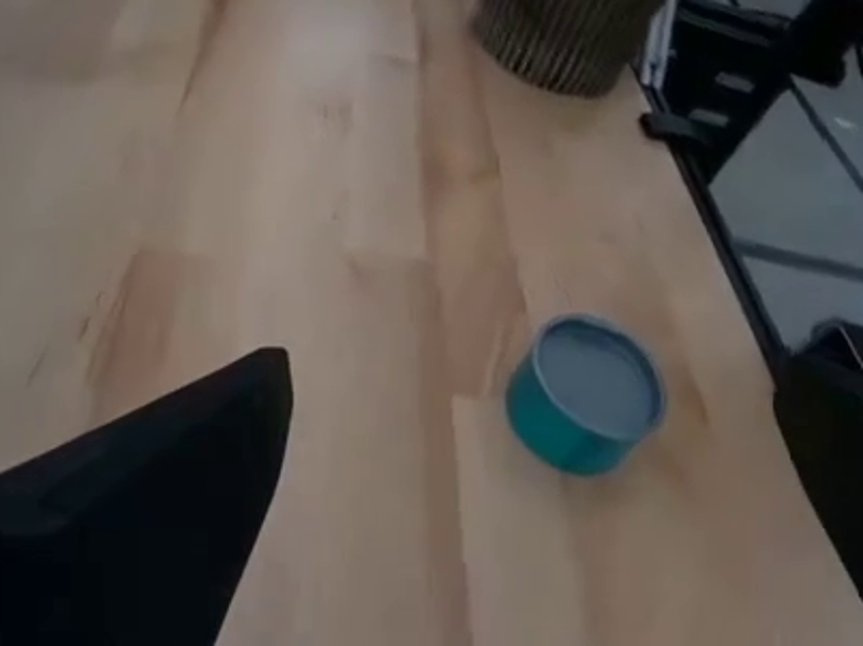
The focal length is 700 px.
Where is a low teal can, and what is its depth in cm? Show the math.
Position in the image: (583, 394)
Opposite edges: (529, 447), (635, 341)
Span in the image = sqrt((635 - 529)^2 + (447 - 341)^2) = 150 px
Physical span ≈ 6.9 cm
Depth = focal length * physical span / span in the image = 700 * 6.9 / 150 = 32.2 cm
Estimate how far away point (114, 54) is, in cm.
37.1
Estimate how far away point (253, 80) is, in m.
0.398
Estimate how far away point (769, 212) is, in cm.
203.5
